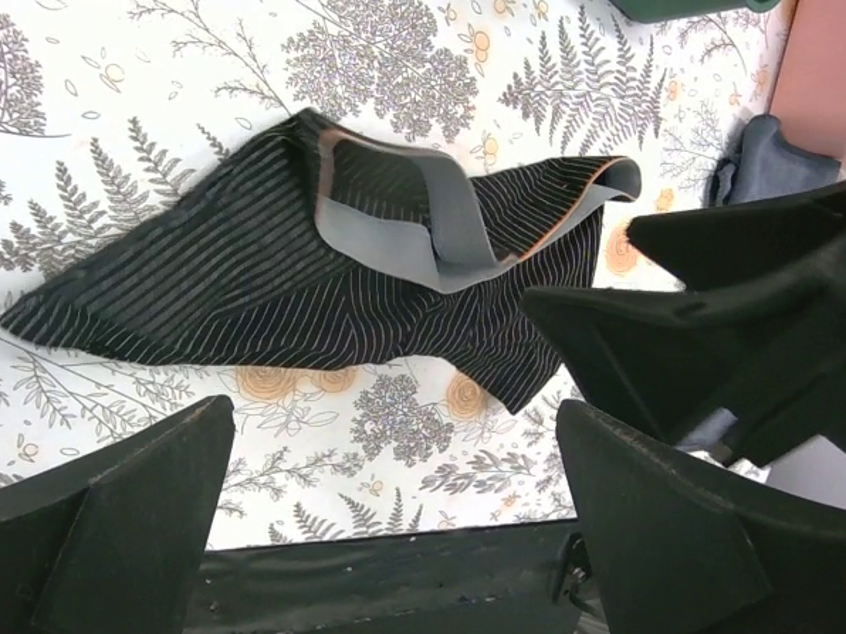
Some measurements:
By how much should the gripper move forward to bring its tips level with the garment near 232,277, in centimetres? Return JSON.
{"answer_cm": 11.3}
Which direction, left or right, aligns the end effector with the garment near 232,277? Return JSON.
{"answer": "left"}
